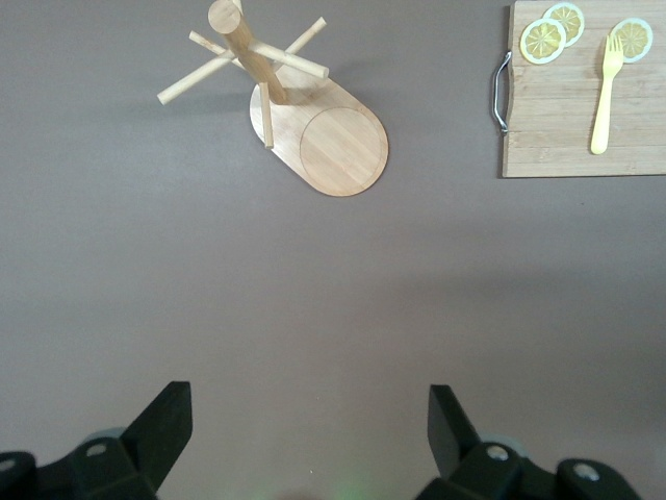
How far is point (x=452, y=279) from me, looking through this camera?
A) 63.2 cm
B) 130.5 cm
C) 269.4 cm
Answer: A) 63.2 cm
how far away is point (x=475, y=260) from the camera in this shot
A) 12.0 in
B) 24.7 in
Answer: B) 24.7 in
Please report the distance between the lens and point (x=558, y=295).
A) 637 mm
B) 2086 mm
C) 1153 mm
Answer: A) 637 mm
